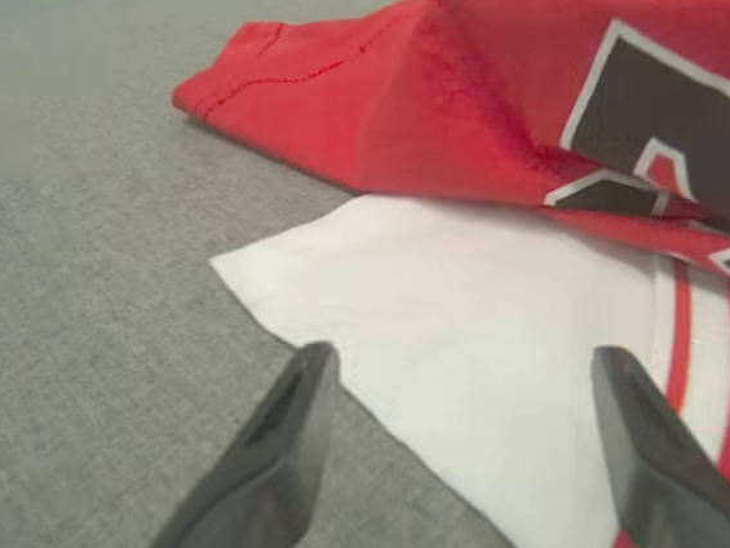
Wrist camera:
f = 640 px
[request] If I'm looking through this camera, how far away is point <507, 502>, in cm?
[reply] Approximately 12.4 cm
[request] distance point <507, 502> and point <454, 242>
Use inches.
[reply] Approximately 3.2 in
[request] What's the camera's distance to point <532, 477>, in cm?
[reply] Approximately 12.6 cm
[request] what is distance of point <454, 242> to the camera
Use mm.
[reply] Approximately 184 mm
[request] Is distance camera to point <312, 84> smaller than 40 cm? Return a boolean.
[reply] True
